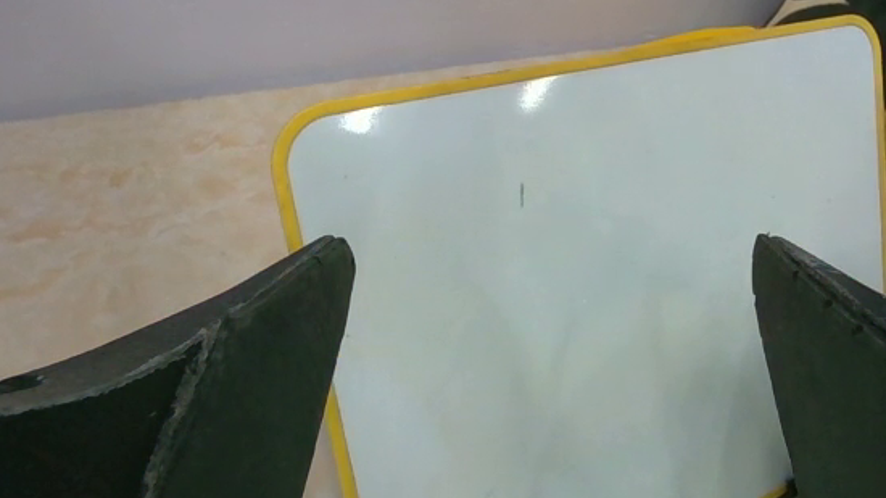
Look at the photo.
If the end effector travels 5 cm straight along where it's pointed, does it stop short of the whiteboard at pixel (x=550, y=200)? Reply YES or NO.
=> YES
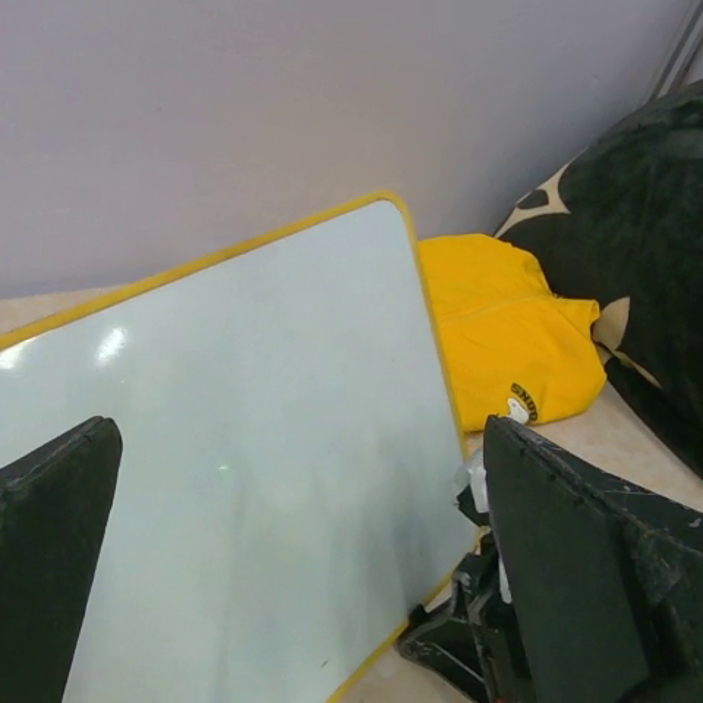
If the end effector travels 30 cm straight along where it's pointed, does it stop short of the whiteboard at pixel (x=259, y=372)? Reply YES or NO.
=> NO
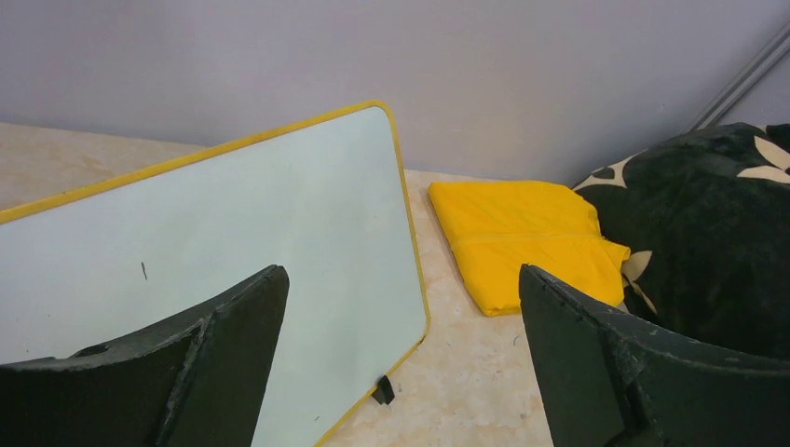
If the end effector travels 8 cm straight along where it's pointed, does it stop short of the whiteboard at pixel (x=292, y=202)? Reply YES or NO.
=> YES
